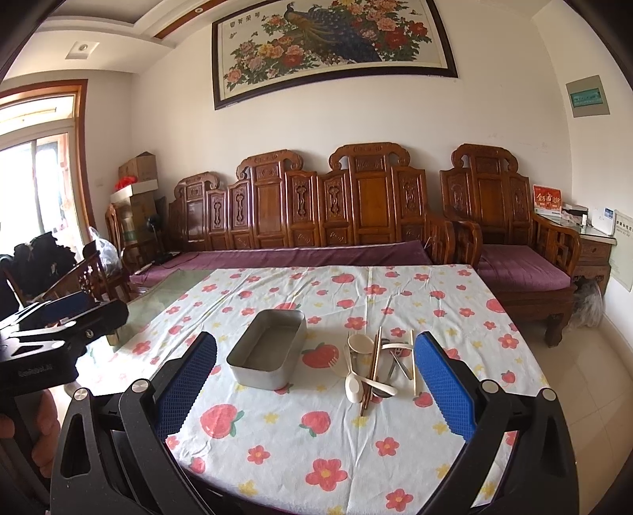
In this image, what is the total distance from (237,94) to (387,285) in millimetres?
1737

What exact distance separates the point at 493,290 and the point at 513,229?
736 millimetres

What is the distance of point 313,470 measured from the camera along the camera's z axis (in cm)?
25.9

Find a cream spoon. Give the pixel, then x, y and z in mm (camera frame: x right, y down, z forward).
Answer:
(360, 345), at (97, 166, 496)

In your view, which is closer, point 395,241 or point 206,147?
point 395,241

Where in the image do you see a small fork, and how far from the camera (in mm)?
(334, 362), 475 mm

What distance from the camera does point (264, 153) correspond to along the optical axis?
158.6cm

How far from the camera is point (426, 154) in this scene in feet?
4.35

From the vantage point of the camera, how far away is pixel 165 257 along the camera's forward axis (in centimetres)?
173.1

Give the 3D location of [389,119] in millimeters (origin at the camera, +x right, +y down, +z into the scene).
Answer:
(481, -949, 1307)

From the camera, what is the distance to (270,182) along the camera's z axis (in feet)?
5.28

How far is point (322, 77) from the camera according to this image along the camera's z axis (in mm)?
1279

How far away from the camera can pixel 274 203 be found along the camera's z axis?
162.8 centimetres

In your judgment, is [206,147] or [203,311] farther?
[206,147]

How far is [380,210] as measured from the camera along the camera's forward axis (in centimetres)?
144.7

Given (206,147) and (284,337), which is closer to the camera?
(284,337)

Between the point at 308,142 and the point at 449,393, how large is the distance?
5.520 ft

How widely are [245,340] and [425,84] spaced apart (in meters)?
1.73

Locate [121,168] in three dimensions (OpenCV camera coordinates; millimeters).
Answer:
(-1931, -988, 1705)
